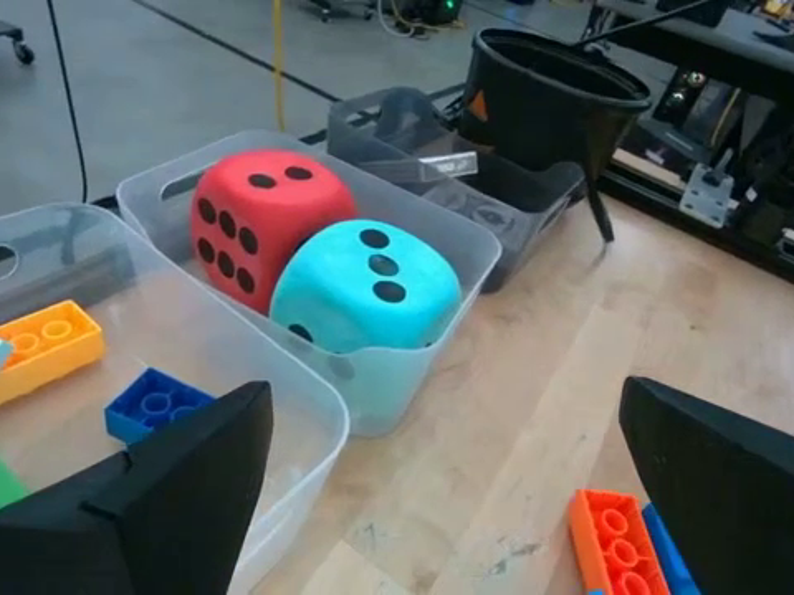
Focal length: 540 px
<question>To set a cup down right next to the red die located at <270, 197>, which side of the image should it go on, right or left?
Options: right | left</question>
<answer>left</answer>
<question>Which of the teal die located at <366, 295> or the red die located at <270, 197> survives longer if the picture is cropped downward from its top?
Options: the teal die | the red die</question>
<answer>the teal die</answer>
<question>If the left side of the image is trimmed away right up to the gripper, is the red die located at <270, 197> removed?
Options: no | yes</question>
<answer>yes</answer>
